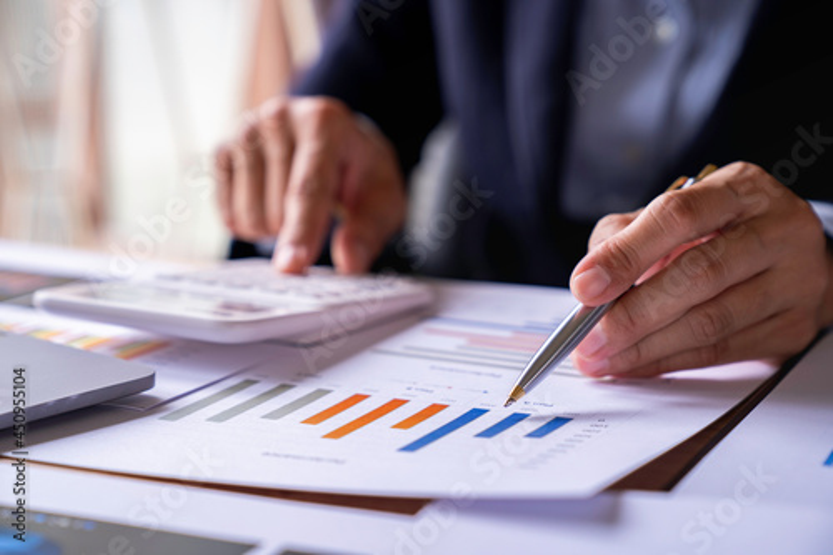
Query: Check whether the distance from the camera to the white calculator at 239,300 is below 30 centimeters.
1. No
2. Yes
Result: 1. No
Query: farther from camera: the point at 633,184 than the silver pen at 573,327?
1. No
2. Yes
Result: 2. Yes
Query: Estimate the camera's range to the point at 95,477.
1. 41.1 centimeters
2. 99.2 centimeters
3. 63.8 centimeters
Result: 1. 41.1 centimeters
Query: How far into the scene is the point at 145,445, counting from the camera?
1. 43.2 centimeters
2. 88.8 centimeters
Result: 1. 43.2 centimeters
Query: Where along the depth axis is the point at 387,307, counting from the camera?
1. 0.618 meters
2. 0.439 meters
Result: 1. 0.618 meters
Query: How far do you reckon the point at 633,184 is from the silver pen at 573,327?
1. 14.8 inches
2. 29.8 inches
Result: 1. 14.8 inches
